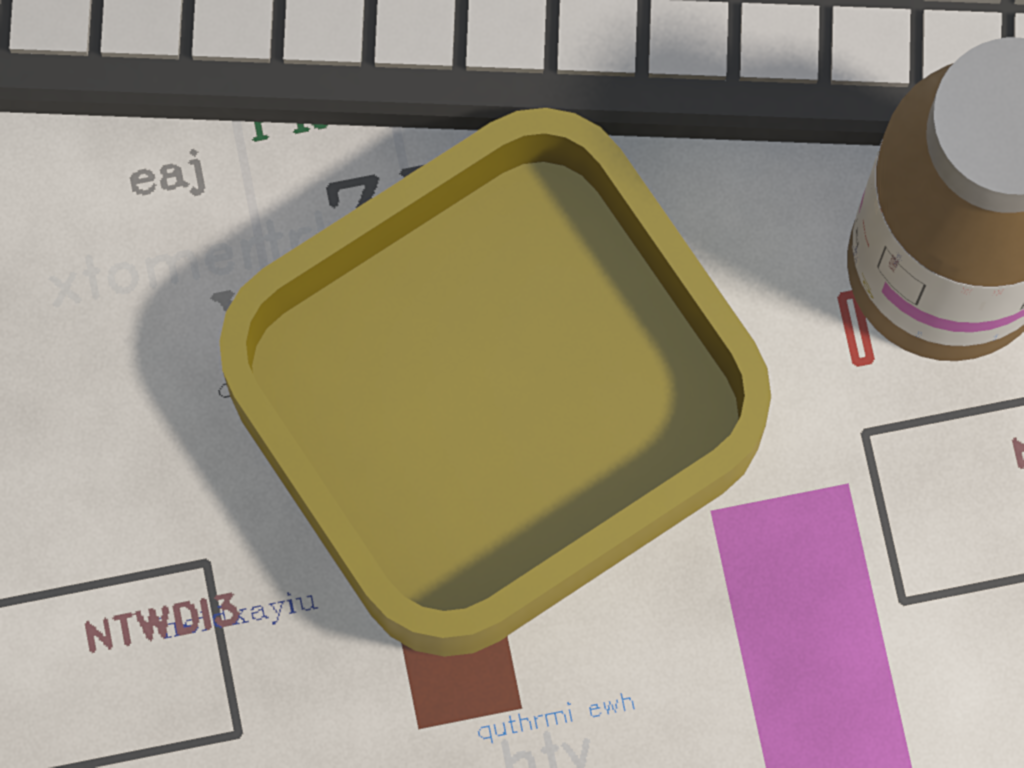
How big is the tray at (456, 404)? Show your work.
True size ≈ 9.6 cm
Endpoints: (299, 508), (691, 250)
Size in the image = √((691 - 299)² + (508 - 250)²) = 469 px
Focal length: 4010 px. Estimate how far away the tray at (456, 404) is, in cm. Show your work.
Depth = focal length × true size / size in the image = 4010 × 9.6 / 469 = 82.1 cm
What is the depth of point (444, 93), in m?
0.836
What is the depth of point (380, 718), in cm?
82.2
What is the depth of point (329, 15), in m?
0.836
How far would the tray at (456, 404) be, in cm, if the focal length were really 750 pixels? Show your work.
Depth = focal length × true size / size in the image = 750 × 9.6 / 469 = 15.4 cm
